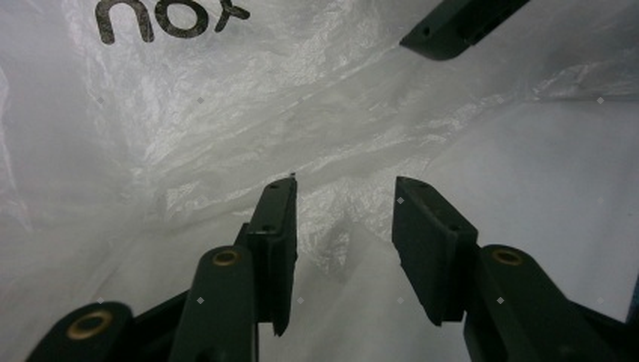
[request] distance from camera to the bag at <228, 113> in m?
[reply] Looking through the camera, the bag at <228, 113> is about 0.164 meters away.
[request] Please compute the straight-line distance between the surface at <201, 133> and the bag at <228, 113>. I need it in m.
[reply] The vector from the surface at <201, 133> to the bag at <228, 113> has a length of 0.017 meters.
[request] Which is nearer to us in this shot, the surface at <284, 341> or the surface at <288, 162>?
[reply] Between the surface at <288, 162> and the surface at <284, 341>, the nearer to the camera turns out to be the surface at <284, 341>.
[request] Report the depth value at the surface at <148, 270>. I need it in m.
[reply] Looking through the camera, the surface at <148, 270> is about 0.135 meters away.
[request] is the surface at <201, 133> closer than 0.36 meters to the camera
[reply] Yes.
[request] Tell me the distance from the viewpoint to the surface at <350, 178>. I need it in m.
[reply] The image puts the surface at <350, 178> at a depth of 0.146 meters.
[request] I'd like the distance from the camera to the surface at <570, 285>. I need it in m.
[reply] Looking through the camera, the surface at <570, 285> is about 0.123 meters away.
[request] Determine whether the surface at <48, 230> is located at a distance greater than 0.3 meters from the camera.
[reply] No.
